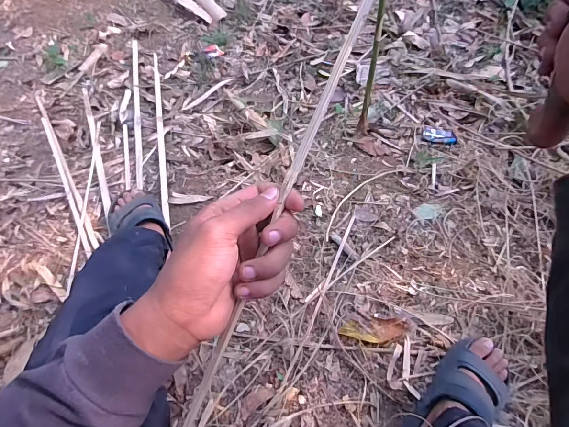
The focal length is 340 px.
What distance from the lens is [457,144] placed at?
977 millimetres

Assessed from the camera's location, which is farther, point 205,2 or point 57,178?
point 205,2

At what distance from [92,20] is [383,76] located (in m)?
1.074

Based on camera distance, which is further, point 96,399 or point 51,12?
point 51,12

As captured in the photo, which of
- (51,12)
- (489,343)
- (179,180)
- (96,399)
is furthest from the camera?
(51,12)

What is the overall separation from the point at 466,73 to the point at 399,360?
3.316 ft

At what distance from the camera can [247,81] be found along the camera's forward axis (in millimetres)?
1119

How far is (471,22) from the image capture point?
1328 millimetres

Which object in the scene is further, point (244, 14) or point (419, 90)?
point (244, 14)

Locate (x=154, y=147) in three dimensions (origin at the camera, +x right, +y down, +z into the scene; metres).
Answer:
(-0.354, -0.181, 0.933)

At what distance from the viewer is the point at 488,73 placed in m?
1.159

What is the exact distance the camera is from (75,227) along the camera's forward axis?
2.604ft

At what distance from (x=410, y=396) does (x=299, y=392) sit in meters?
0.208

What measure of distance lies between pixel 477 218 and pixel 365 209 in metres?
0.279

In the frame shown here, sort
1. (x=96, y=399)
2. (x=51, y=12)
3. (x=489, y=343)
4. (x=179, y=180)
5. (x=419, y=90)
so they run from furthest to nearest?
(x=51, y=12) > (x=419, y=90) > (x=179, y=180) > (x=489, y=343) > (x=96, y=399)

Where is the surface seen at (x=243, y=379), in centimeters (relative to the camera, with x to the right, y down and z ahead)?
(-7.9, 31.8, 65.3)

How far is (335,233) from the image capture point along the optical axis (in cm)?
81.0

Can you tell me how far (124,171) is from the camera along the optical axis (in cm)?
90.3

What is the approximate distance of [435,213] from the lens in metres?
0.831

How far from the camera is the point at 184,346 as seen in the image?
24.4 centimetres

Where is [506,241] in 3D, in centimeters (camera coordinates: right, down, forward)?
(51.5, 6.5, 79.4)

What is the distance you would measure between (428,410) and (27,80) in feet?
4.636

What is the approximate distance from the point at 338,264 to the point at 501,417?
40.8 cm
